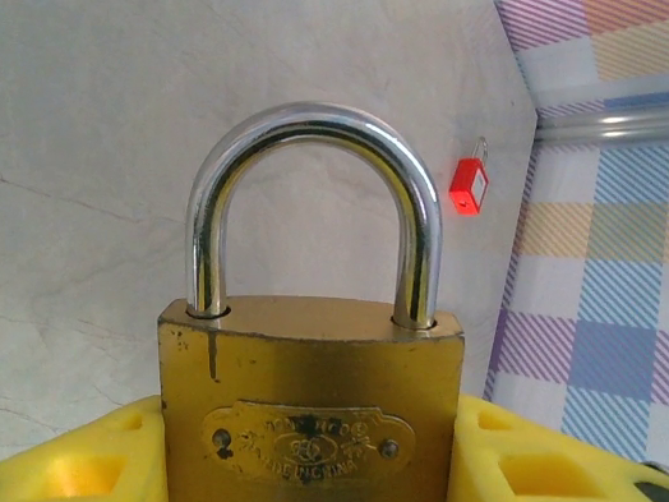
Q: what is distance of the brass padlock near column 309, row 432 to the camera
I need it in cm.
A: 7.6 cm
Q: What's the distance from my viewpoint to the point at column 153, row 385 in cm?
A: 24.0 cm
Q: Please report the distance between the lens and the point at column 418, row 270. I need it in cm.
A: 7.4 cm
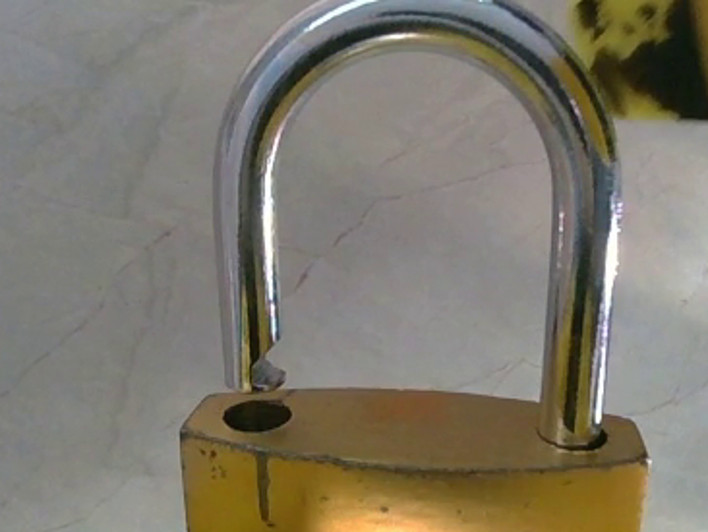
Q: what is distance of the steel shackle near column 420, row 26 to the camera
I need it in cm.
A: 7.6 cm
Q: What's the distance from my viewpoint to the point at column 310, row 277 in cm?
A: 29.1 cm
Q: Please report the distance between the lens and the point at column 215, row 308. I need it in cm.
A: 28.1 cm
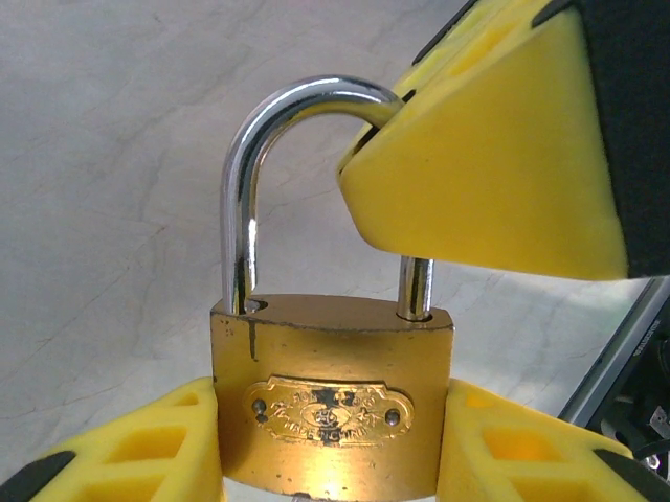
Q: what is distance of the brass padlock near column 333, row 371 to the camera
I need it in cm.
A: 7.6 cm
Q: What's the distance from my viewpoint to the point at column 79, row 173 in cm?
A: 29.2 cm
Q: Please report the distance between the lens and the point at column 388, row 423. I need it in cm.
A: 7.8 cm
